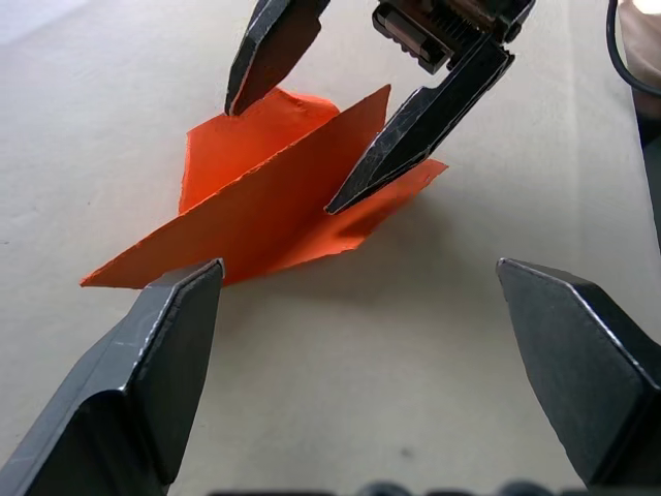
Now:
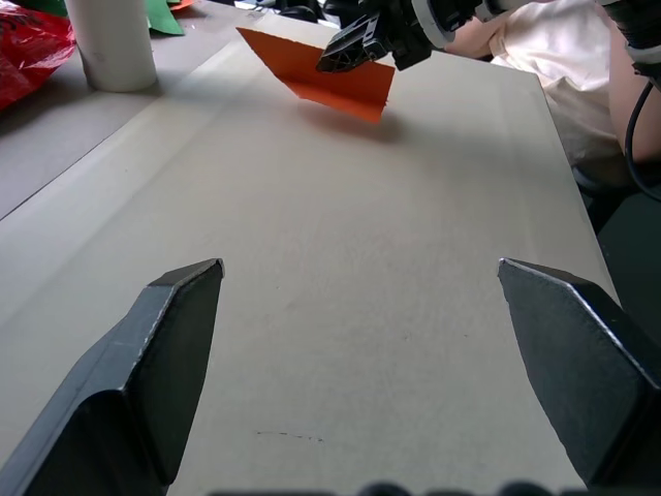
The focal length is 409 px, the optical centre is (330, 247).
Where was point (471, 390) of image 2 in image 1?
[487, 197]
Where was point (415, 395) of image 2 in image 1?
[435, 187]
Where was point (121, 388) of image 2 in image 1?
on the gripper
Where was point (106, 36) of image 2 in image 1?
out of view
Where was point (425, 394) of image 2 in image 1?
[444, 188]
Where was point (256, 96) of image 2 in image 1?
out of view
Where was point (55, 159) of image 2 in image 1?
out of view
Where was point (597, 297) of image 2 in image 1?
on the gripper
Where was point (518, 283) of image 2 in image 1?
on the gripper
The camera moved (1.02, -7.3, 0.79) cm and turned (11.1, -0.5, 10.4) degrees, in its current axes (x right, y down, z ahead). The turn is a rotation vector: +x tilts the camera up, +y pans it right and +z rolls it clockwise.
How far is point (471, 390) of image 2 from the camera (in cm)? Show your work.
In image 1: (487, 197)
Lens distortion: small
With the camera's turn undone = (487, 197) rotated by (-11.1, 0.5, -10.4) degrees = (485, 248)
Parallax in y = 248 − 390 = -142 px
Pixels from centre = 248 − 247 = 1 px
Depth = (focal length × move down − pixels from centre × move ahead) ÷ parallax = (409 × (-7.3) − 1 × 0.79) ÷ (-142) = (-2985.7 − 0.79) ÷ (-142) = -2986.49 ÷ (-142) = 21.0 cm
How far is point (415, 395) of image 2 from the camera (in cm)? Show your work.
In image 1: (435, 187)
Lens distortion: small
With the camera's turn undone = (435, 187) rotated by (-11.1, 0.5, -10.4) degrees = (432, 248)
Parallax in y = 248 − 395 = -147 px
Pixels from centre = 248 − 247 = 1 px
Depth = (focal length × move down − pixels from centre × move ahead) ÷ parallax = (409 × (-7.3) − 1 × 0.79) ÷ (-147) = (-2985.7 − 0.79) ÷ (-147) = -2986.49 ÷ (-147) = 20.3 cm
